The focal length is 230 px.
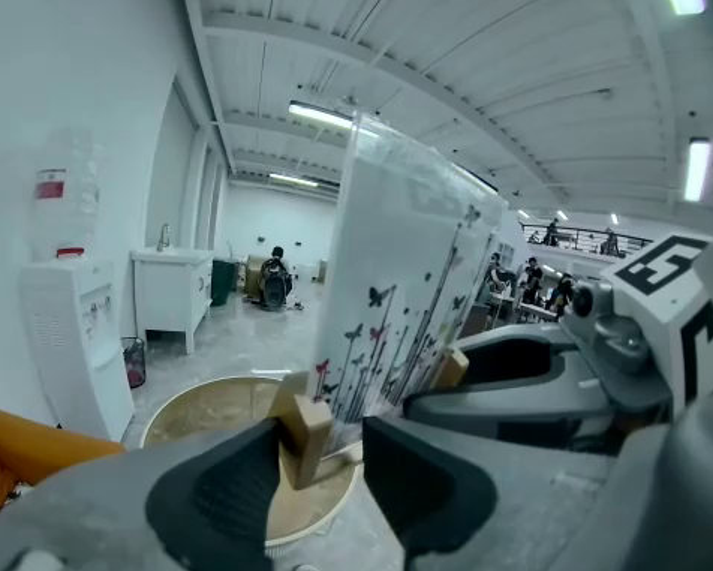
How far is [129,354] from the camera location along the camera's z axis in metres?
0.888

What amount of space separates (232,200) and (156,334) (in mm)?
4153

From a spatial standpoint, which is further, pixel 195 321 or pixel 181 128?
pixel 181 128

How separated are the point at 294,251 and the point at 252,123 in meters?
2.978

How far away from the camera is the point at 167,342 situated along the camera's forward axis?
58.38 inches

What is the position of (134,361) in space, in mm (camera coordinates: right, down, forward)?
(-1312, 447, 908)

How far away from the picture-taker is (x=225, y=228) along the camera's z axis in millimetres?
4712

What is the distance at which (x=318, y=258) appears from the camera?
5491 mm

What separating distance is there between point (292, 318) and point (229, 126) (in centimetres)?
325.8

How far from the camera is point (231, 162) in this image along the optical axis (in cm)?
427.6

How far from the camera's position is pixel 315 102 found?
2.504 m

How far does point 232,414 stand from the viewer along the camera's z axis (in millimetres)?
696

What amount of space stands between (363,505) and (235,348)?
5.158 ft

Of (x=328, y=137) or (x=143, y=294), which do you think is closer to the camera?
(x=143, y=294)

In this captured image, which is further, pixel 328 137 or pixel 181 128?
pixel 328 137

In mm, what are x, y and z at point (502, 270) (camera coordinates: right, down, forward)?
(3027, -338, 4440)

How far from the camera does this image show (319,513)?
0.370 meters

